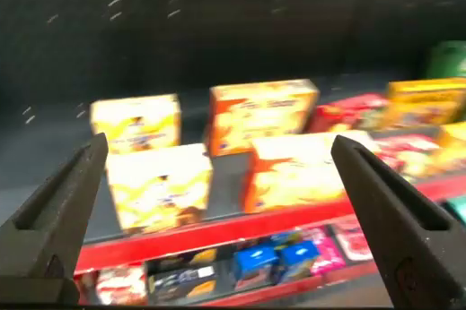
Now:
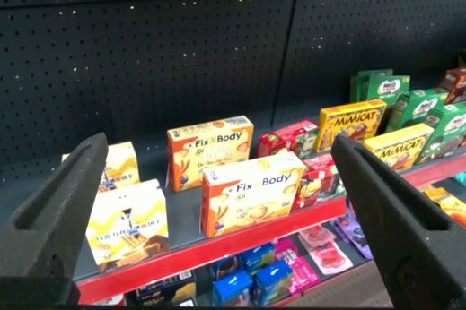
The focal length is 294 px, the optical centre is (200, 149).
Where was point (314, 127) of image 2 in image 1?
[382, 103]
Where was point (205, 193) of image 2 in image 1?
[250, 167]
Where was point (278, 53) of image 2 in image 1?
[354, 7]
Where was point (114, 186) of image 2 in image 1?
[148, 146]
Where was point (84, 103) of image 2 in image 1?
[122, 44]
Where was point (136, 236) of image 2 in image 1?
[170, 204]
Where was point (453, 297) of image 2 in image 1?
on the gripper
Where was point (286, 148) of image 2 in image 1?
[345, 124]
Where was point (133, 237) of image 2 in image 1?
[166, 206]
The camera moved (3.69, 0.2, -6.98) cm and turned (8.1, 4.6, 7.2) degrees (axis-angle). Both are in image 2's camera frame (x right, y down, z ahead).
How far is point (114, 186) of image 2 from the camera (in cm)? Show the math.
Same point in image 1: (148, 146)
Lens distortion: small
Without the rotation = (148, 146) rotated by (-8.1, -4.6, -7.2) degrees = (125, 196)
Disparity in x = 125 - 114 = 11 px
Pixels from centre = 125 - 200 = -75 px
Depth = (focal length × move right - pixels from centre × move ahead) / disparity = (294 × 3.69 - (-75) × (-6.98)) / 11 = (1084.86 - 523.5) / 11 = 561.36 / 11 = 51.0 cm
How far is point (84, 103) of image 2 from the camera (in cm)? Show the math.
Same point in image 1: (122, 44)
Lens distortion: small
Without the rotation = (122, 44) rotated by (-8.1, -4.6, -7.2) degrees = (90, 99)
Disparity in x = 90 - 84 = 6 px, too small to triangulate
Depth ≈ 60.4 cm
